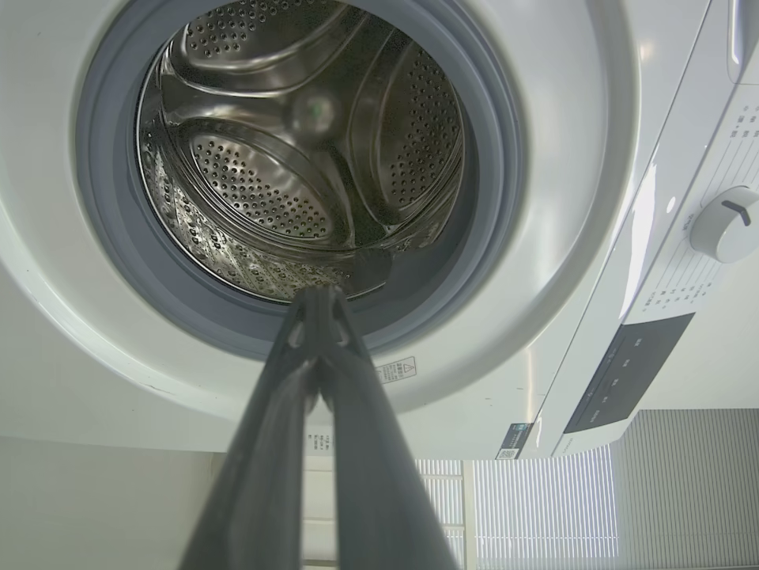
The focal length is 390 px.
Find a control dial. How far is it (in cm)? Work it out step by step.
Location: (731, 224)
Opposite edges: (715, 260), (750, 189)
Size in pixels = √((750 - 715)² + (260 - 189)²) = 79 px
Real size ≈ 5.6 cm
Depth = focal length × real size / size in pixels = 390 × 5.6 / 79 = 27.6 cm
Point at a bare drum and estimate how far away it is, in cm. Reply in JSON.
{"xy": [296, 159], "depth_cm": 68.6}
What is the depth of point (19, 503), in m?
0.618
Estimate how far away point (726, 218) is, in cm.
27.1
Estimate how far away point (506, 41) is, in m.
0.248
